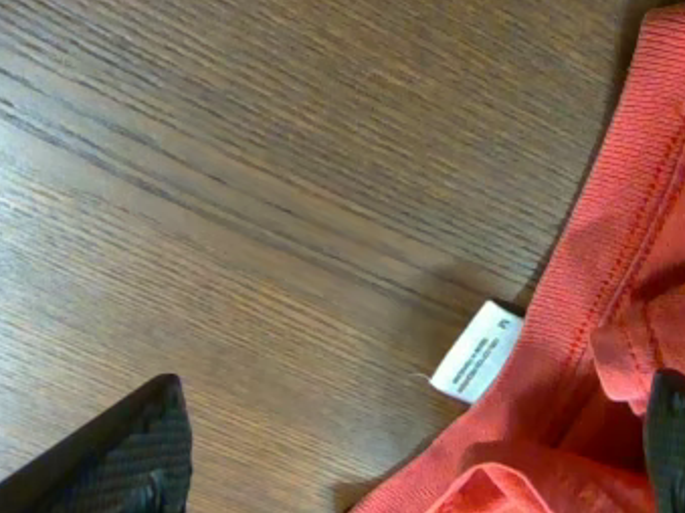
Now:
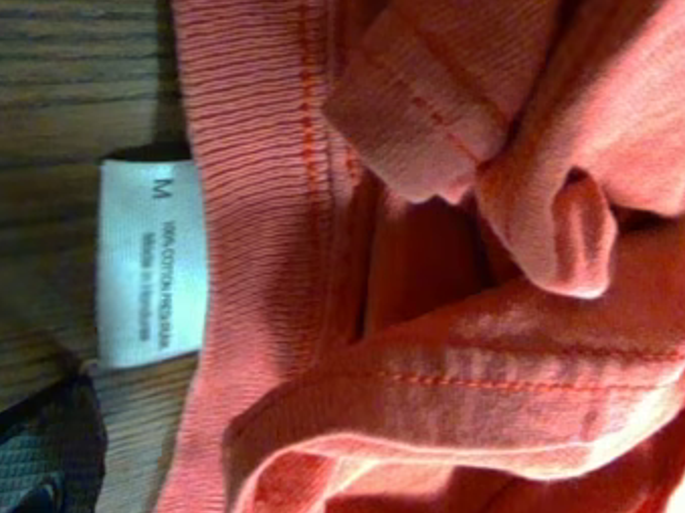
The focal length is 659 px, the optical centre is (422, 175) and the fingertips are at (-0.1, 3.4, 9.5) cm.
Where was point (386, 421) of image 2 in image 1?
[542, 488]
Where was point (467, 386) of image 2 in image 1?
[590, 507]
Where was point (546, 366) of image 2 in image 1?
out of view
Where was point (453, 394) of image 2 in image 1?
[580, 504]
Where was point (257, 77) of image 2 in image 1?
[570, 300]
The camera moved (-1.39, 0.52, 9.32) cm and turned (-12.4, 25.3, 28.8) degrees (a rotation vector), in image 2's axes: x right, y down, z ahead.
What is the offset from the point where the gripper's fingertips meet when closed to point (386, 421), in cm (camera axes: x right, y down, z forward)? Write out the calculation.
Same point in image 1: (542, 488)
Lens distortion: small
With the camera's turn undone = (542, 488) rotated by (12.4, -25.3, -28.8) degrees = (351, 309)
Parallax in y = 309 - 421 = -112 px
Pixels from centre = 309 - 175 = 134 px
Depth = (focal length * move down - pixels from centre * move ahead) / parallax = (659 * 0.52 - 134 * 9.32) / (-112) = (342.68 - 1248.88) / (-112) = -906.2 / (-112) = 8.1 cm
Right of the camera = (x - centre x) * depth / focal length = (386 - 422) * 8.1 / 659 = -0.4 cm
Down from the camera = (y - centre y) * depth / focal length = (421 - 175) * 8.1 / 659 = 3.0 cm
From the fingertips = (right, down, depth) - fingertips = (-0.4, 3.0, 8.1) - (-0.1, 3.4, 9.5) = (-0.3, -0.4, -1.4) cm
Between the fingers? yes
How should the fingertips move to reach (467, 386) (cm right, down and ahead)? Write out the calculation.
Same point in image 1: (590, 507)
Lens distortion: small
With the camera's turn undone = (590, 507) rotated by (12.4, -25.3, -28.8) degrees = (394, 297)
Parallax in y = 297 - 386 = -89 px
Pixels from centre = 297 - 175 = 122 px
Depth = (focal length * move down - pixels from centre * move ahead) / parallax = (659 * 0.52 - 122 * 9.32) / (-89) = (342.68 - 1137.04) / (-89) = -794.36 / (-89) = 8.9 cm
Right of the camera = (x - centre x) * depth / focal length = (467 - 422) * 8.9 / 659 = 0.6 cm
Down from the camera = (y - centre y) * depth / focal length = (386 - 175) * 8.9 / 659 = 2.8 cm
From the fingertips = (right, down, depth) - fingertips = (0.6, 2.8, 8.9) - (-0.1, 3.4, 9.5) = (0.7, -0.6, -0.6) cm
Between the fingers? yes
